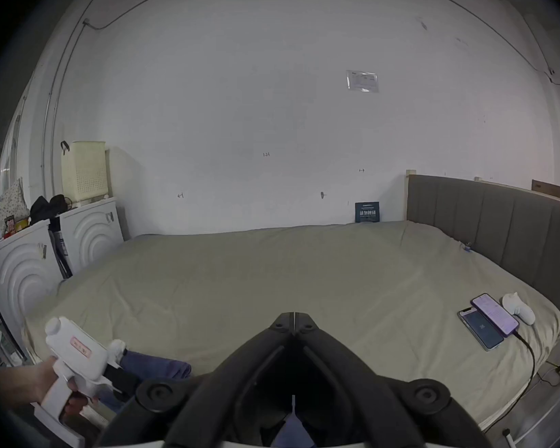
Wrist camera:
> Would the spot at pixel (289, 234) be more than 60 inches from the camera in this shot?
A. Yes
B. No
B
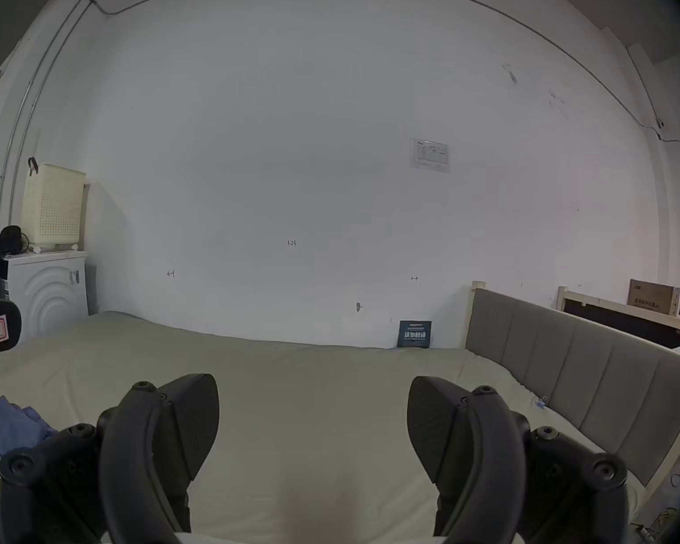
> Would the spot at pixel (210, 258) be more than 20 inches from the camera in this shot?
A. Yes
B. No
A
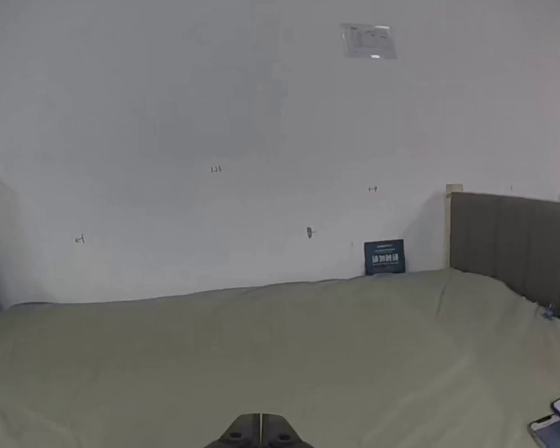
> Would the spot at pixel (511, 306) be more than 48 inches from the camera in this shot?
A. Yes
B. No
B
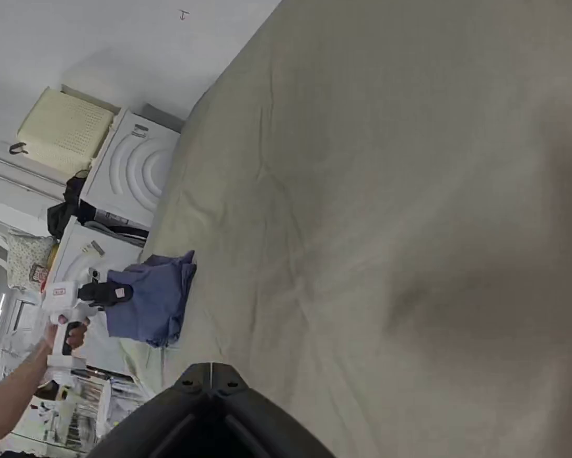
> Would the spot at pixel (11, 266) be more than 18 inches from the camera in this shot?
A. No
B. Yes
B
